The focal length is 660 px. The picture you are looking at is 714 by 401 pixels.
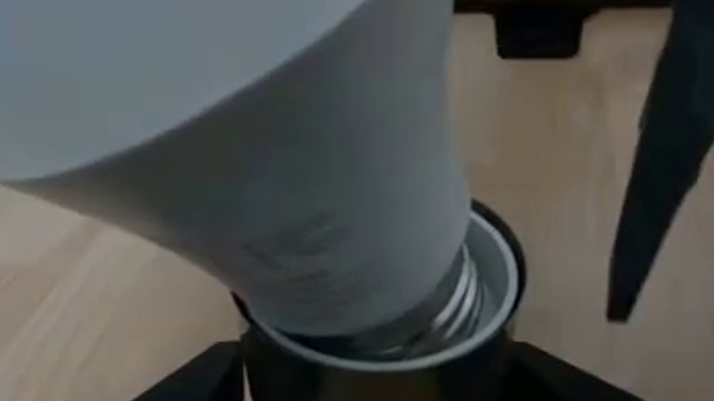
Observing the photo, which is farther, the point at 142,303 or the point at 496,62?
the point at 496,62

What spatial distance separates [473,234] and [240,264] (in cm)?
4.1

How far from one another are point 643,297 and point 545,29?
87 millimetres

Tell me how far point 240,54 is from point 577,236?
7.92 inches

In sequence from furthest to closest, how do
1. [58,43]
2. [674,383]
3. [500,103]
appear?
[500,103] → [674,383] → [58,43]

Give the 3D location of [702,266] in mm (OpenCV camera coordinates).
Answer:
(107, 21, 211)

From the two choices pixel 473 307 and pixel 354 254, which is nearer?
pixel 354 254

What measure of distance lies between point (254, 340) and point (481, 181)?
0.599 feet

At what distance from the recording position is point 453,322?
0.283 ft

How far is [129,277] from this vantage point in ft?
0.728

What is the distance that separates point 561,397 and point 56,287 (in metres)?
0.187

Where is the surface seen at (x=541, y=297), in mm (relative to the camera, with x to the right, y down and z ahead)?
(56, 30, 204)

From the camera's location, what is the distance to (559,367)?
0.094 meters

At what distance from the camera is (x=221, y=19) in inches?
1.77

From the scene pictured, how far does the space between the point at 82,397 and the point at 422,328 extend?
0.438 feet

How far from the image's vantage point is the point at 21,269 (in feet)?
0.747

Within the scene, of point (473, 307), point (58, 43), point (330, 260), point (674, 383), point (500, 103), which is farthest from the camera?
point (500, 103)

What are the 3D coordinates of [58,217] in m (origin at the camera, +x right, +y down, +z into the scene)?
(-0.117, 0.007, 0.253)

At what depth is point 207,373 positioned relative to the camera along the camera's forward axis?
0.288ft

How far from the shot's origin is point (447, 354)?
3.27 inches

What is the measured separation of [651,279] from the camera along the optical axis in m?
0.208

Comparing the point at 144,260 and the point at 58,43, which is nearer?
the point at 58,43

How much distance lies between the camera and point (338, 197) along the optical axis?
0.060 meters
